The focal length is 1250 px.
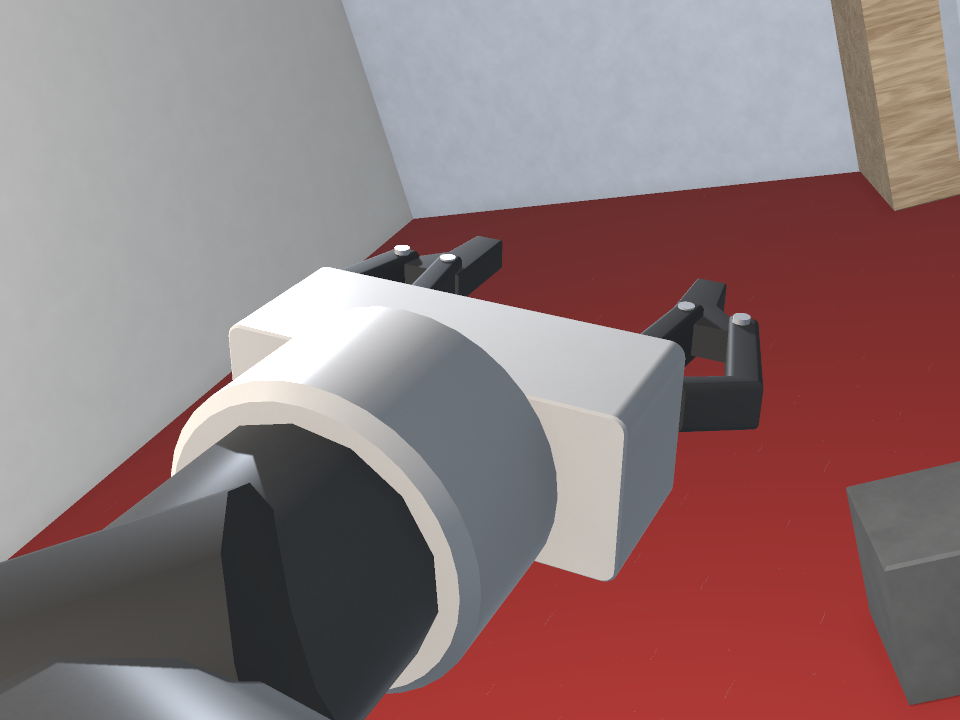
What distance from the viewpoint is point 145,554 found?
174 mm

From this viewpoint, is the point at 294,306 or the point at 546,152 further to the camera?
the point at 546,152

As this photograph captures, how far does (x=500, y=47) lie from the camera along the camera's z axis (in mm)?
3481

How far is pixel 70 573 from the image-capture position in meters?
0.175

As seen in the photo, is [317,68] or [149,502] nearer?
[149,502]

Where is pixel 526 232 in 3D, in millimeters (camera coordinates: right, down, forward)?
(130, -357, 3504)

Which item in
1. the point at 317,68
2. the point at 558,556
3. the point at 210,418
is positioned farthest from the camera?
the point at 317,68

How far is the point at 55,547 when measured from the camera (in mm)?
183

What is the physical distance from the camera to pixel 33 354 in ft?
8.800

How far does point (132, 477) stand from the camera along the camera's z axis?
279.8cm

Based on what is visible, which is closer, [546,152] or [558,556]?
[558,556]

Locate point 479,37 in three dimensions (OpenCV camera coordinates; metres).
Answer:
(-0.001, -0.900, 3.495)

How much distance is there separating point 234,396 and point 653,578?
1.744 m

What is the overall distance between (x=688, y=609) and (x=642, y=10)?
6.232 ft

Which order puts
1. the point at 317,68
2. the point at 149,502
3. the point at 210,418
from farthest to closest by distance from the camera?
the point at 317,68 → the point at 210,418 → the point at 149,502

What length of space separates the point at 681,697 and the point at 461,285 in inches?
56.05

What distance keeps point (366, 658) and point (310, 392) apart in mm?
50

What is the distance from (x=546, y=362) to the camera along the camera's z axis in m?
0.274

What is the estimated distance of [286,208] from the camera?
11.164 feet

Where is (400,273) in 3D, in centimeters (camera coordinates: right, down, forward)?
(-2.3, -2.5, 36.3)

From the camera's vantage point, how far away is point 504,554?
0.797 feet

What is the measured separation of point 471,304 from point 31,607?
0.495 ft
